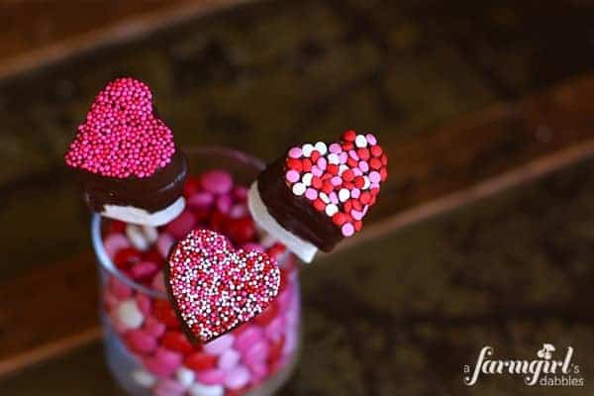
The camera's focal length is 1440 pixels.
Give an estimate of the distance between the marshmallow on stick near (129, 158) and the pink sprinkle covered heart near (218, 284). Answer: 5.3 centimetres
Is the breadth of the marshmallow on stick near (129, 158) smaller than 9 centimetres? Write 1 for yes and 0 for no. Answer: 1
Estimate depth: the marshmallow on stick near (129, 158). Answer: 49.1 centimetres
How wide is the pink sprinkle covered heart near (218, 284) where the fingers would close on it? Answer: 3.9 centimetres
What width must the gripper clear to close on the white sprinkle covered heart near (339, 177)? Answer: 3.3 centimetres
